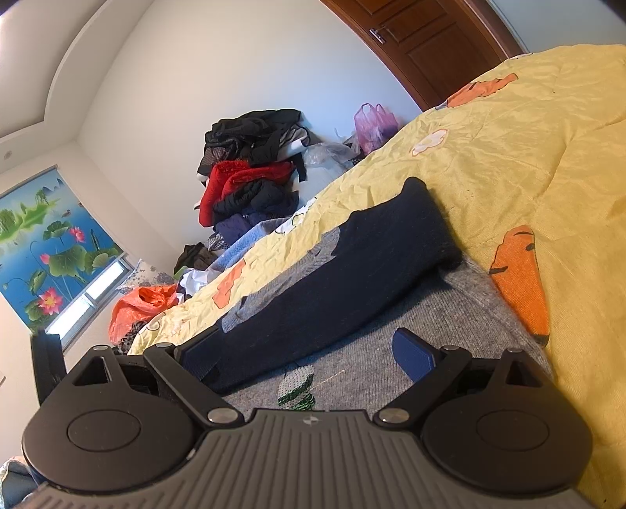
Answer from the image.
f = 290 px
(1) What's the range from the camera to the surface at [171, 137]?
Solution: About 2.25 metres.
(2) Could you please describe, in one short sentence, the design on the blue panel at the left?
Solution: It shows pink flowers and large green leaves on a blue background.
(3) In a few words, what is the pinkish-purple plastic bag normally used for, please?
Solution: Carrying or holding items
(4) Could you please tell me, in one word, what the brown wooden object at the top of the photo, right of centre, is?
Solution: Door
